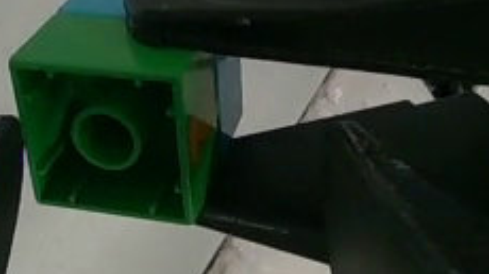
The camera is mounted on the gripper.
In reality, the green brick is 0.036 m wide.
